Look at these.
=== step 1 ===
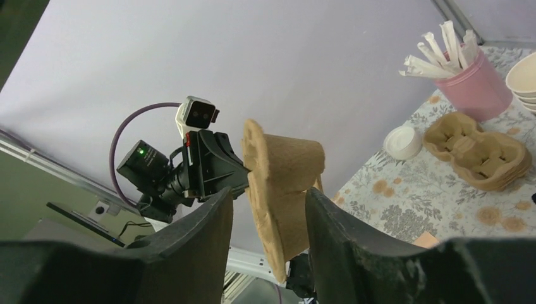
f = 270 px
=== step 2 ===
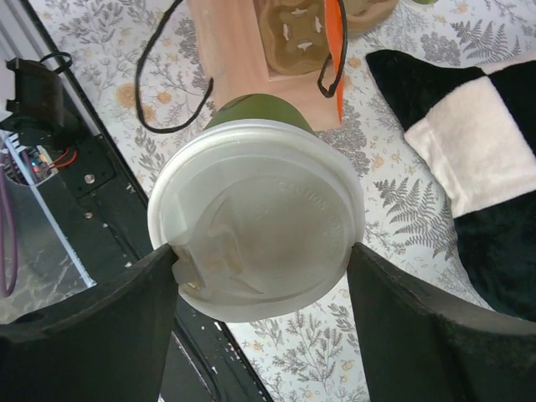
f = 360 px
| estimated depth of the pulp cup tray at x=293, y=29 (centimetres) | 52.1 |
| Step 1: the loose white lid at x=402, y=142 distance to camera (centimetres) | 73.6 |
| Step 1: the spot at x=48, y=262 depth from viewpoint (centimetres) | 3.2 |
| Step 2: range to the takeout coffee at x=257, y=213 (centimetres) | 13.5 |
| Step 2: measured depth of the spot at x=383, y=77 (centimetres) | 54.9 |
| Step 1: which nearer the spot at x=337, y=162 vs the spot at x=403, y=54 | spot at x=403, y=54 |
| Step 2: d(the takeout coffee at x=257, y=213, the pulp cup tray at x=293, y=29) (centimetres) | 46.3 |
